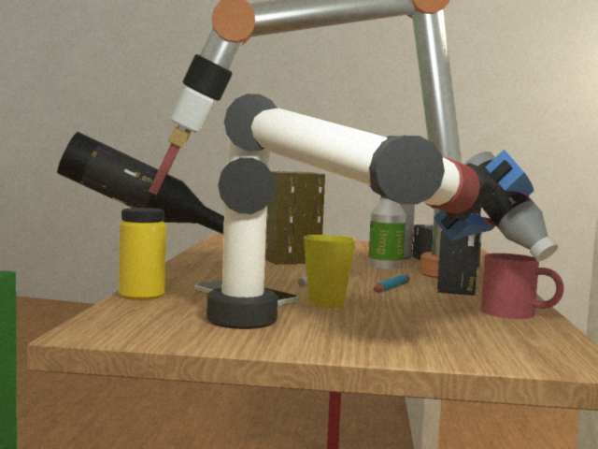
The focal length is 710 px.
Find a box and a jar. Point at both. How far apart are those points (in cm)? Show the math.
Box: at (293, 215), depth ≈ 128.2 cm
Jar: at (142, 253), depth ≈ 94.4 cm
Difference across the image ≈ 20.6 cm
Depth difference = 128.2 - 94.4 = 33.8 cm
Distance = √(difference across the image² + depth difference²) = √(20.6² + 33.8²) = 39.6 cm
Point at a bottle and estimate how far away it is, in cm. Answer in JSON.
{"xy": [133, 182], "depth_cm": 113.5}
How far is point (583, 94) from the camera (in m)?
3.968
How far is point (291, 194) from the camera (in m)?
1.275
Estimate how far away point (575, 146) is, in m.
4.006
